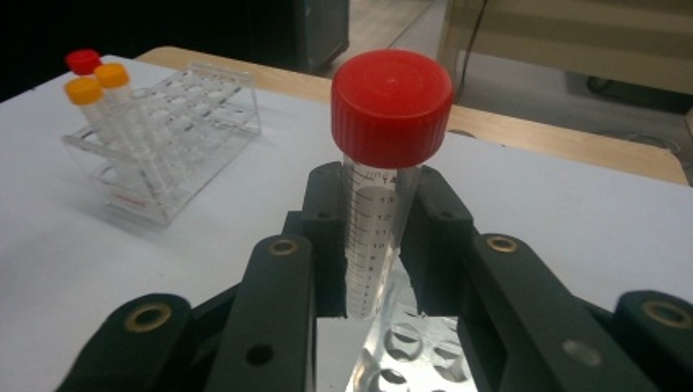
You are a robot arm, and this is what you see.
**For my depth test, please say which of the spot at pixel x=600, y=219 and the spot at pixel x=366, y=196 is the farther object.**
The spot at pixel x=600, y=219.

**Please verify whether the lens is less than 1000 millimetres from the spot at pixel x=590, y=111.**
No.

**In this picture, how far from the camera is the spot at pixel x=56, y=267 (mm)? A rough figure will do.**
280 millimetres.

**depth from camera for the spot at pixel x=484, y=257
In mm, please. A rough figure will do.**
70 millimetres.

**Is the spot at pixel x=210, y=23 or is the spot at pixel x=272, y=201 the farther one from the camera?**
The spot at pixel x=210, y=23.

